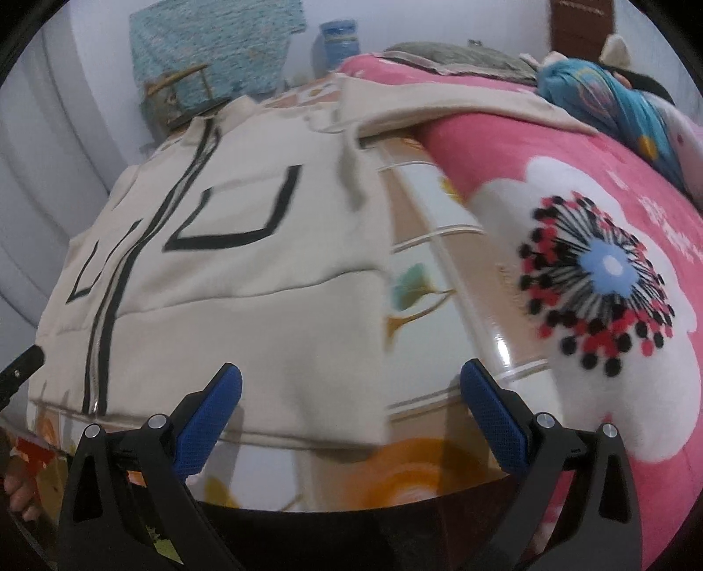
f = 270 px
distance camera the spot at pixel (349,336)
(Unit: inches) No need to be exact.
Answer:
5 in.
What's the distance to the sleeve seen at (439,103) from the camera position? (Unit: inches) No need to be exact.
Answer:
10 in.
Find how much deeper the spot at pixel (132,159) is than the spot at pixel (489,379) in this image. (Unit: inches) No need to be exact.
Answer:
46 in.
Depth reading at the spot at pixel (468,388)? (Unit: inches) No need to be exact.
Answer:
4 in.
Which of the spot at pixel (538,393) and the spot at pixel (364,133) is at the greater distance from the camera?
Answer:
The spot at pixel (364,133).
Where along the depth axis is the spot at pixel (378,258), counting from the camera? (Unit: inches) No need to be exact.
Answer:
6 in.
